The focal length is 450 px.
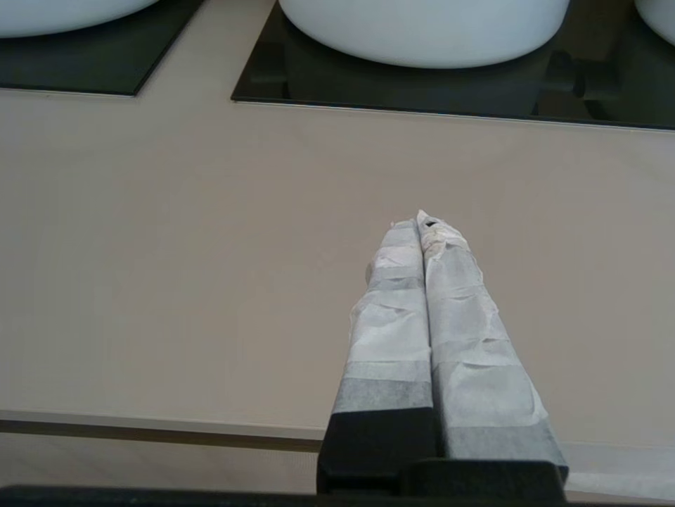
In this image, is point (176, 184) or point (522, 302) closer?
point (522, 302)

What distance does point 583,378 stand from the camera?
22.8 centimetres

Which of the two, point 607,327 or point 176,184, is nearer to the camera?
point 607,327

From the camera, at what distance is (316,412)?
229mm

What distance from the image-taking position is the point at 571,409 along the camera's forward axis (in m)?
0.219

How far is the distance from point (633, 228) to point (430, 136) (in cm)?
16.0

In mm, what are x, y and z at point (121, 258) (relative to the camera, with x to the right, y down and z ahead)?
(-133, 3, 296)

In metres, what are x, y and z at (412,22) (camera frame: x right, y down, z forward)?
(0.063, -0.191, 0.370)

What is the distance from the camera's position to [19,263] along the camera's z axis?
298mm

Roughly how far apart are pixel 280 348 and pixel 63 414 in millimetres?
110

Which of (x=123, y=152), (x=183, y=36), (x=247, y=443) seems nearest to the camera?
(x=247, y=443)

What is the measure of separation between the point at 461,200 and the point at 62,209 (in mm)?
272

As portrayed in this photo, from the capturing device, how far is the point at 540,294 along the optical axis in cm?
25.9

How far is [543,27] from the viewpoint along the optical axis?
1.300 ft

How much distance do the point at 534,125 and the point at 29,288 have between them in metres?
0.369

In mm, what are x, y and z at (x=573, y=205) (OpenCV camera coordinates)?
(165, -33, 300)

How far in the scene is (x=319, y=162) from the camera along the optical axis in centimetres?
33.8

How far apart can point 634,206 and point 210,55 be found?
15.14 inches

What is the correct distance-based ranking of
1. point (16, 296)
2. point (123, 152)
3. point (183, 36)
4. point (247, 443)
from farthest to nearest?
point (183, 36) → point (123, 152) → point (16, 296) → point (247, 443)

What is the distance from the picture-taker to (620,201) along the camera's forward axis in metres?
0.300

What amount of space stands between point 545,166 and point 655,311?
5.10 inches

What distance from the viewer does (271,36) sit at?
17.62 inches

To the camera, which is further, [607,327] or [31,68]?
[31,68]
